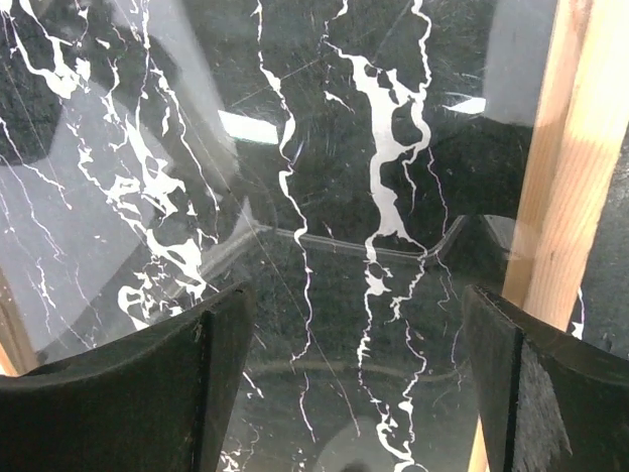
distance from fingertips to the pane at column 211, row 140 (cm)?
7.9 cm
